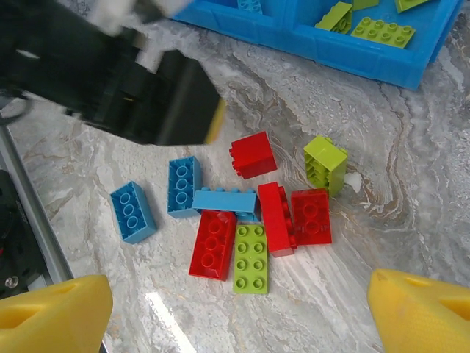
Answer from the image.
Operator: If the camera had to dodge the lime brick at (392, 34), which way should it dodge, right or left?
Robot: left
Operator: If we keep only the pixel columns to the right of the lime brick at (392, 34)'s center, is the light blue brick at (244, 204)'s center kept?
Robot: no
